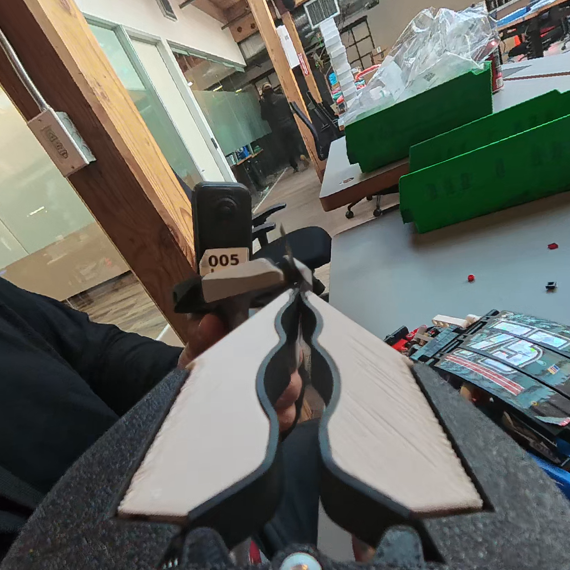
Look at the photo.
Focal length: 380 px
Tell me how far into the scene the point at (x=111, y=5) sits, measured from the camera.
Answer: The depth is 438.0 centimeters.
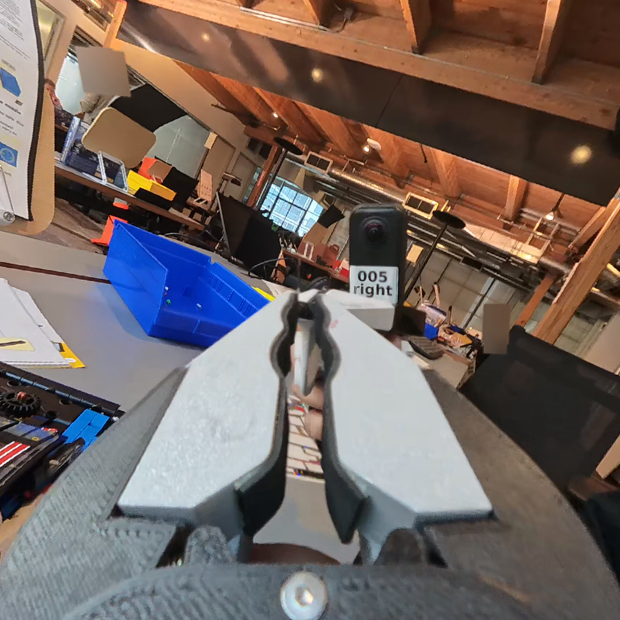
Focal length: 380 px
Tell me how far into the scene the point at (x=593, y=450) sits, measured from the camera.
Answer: The depth is 112.2 centimeters.
